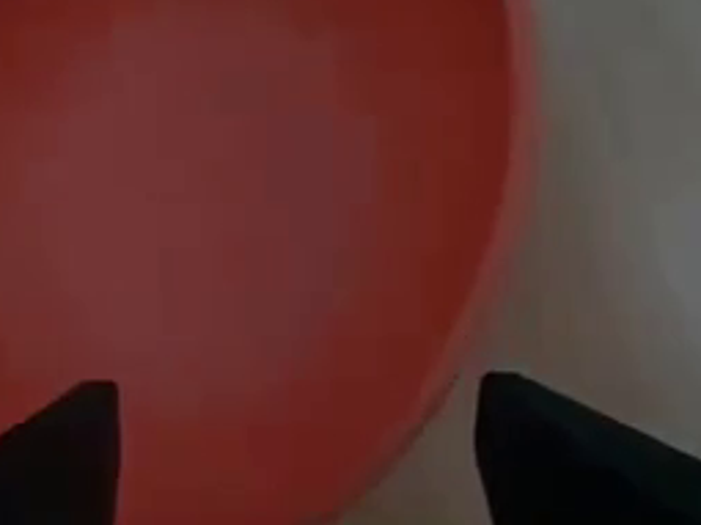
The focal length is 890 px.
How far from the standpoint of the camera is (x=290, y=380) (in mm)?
188

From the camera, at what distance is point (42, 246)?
21.0cm

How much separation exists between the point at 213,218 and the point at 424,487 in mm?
73

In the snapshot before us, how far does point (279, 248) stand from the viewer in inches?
7.67

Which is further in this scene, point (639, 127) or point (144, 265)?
point (144, 265)

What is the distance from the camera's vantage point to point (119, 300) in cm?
20.3

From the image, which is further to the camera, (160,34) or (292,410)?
(160,34)

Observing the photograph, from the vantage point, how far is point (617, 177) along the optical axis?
0.179 metres

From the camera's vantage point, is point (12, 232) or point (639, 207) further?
point (12, 232)

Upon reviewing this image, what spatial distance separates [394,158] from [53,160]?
8.5 centimetres

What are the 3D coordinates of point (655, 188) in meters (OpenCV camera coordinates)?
(0.055, -0.014, 0.177)

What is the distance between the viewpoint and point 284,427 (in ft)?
0.600

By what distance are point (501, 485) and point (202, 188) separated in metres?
0.121

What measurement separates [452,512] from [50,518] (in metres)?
0.115

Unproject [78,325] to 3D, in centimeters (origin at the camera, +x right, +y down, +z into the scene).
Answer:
(-6.4, 1.5, 20.4)

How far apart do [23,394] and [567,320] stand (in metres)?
0.119

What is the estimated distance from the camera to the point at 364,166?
0.191 m

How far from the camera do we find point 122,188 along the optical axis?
0.207 meters

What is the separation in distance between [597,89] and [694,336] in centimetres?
5.0

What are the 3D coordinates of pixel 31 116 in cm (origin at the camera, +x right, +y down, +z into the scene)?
(-7.9, -3.6, 21.4)

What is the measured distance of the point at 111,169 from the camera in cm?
20.9
